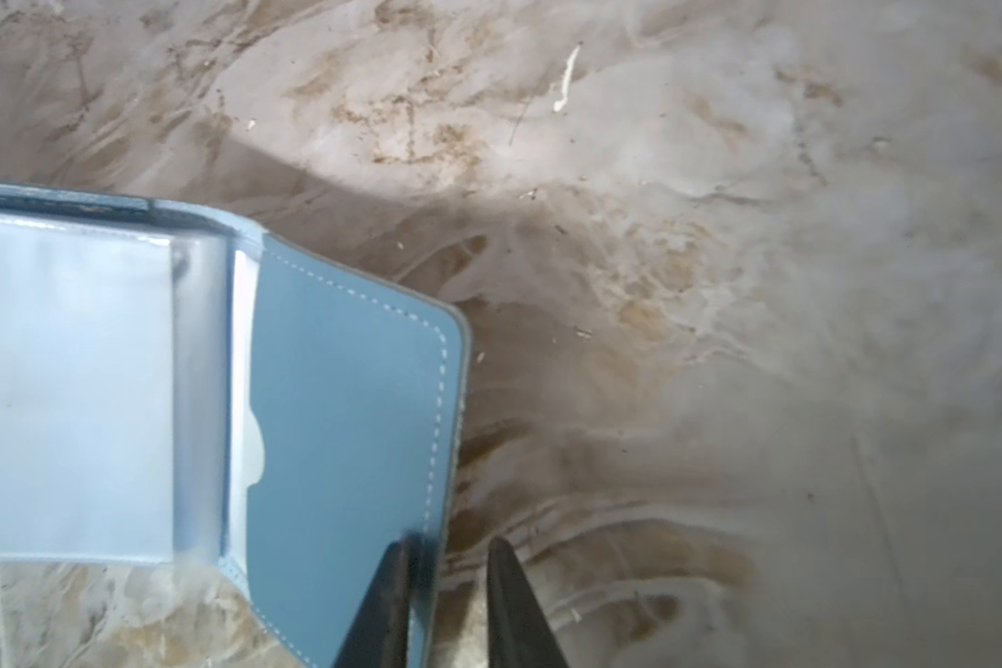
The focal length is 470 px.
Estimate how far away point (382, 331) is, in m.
0.09
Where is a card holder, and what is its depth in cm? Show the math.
Pixel: (204, 395)
Edges: (91, 561), (224, 212)
Apparent span = √((224 - 91)² + (561 - 212)²) = 373 px
True span ≈ 10.2 cm
Distance = focal length · true span / apparent span = 470 · 10.2 / 373 = 12.9 cm
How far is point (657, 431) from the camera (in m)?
0.11
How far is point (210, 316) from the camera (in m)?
0.12
